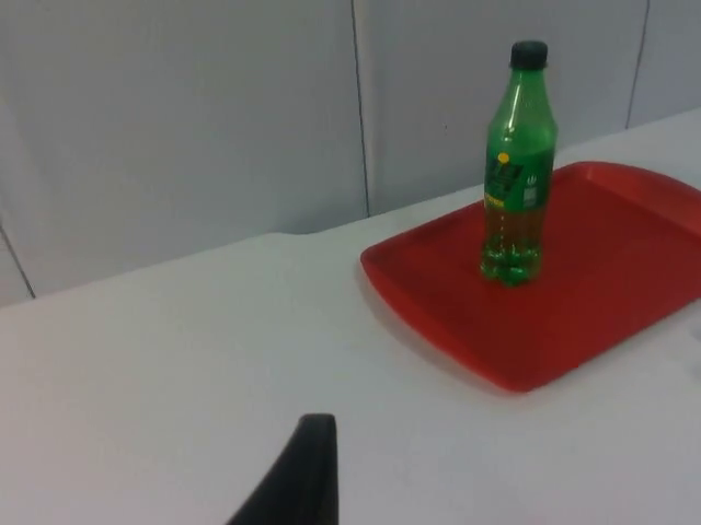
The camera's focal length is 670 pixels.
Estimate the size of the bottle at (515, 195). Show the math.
Actual size ≈ 23.7 cm
Edge pixels: (506, 283), (532, 42)
Size in pixels = sqrt((532 - 506)^2 + (283 - 42)^2) = 242 px
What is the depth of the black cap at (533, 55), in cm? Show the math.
Actual size ≈ 2.8 cm
Edge pixels: (512, 55), (547, 55)
Size in pixels = 547 - 512 = 35 px
Depth = focal length * actual size / size in pixels = 670 * 2.8 / 35 = 53.6 cm
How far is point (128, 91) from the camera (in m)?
0.650
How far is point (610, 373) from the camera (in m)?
0.588
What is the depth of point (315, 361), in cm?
62.5
